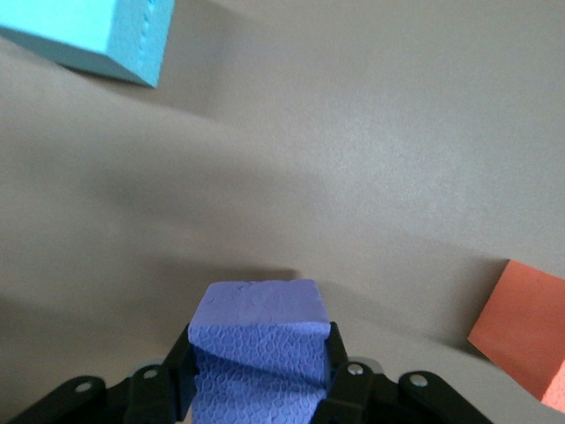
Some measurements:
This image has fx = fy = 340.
Along the viewing direction, how far away is the spot at pixel (139, 23) (metres)?
Answer:
0.162 metres
Along the viewing direction, how far away is the spot at pixel (370, 370) (metres)?
Answer:
0.114 metres
Along the viewing direction, how far away is the purple block at (260, 349) (metres)?
Answer:
0.136 metres
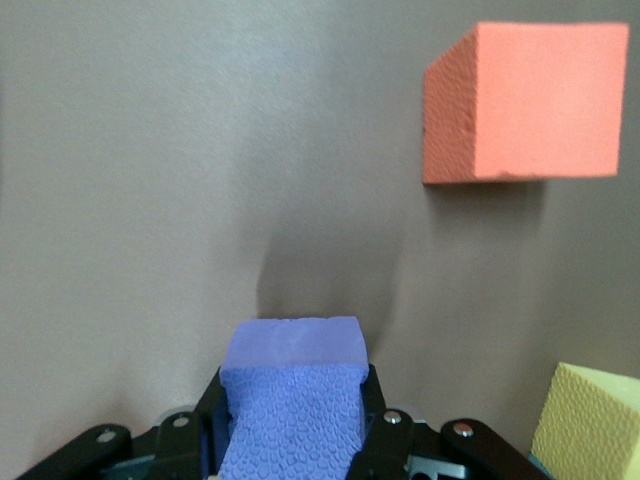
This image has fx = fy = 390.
Along the viewing direction, how far away is the orange block at (520, 100) (metres)?
Answer:
0.150 metres
Along the viewing direction, how far away is the spot at pixel (569, 334) (metres)?
Answer:
0.227 metres
Along the viewing direction, how far away is the spot at pixel (588, 328) (metres)?
Answer:
0.228 metres
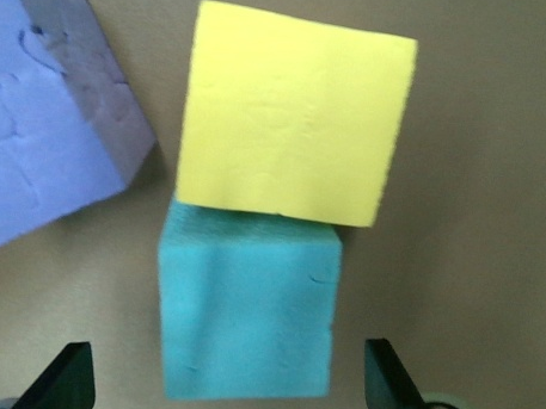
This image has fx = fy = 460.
Along the viewing direction, how far away is the spot at pixel (337, 82) (metres)?
Answer:
0.130 metres
Along the viewing direction, how far away is the yellow block at (294, 112) (metres)?
Answer:
0.132 metres
Along the viewing direction, how far away is the blue block at (249, 303) (metres)?
Answer:
0.146 metres
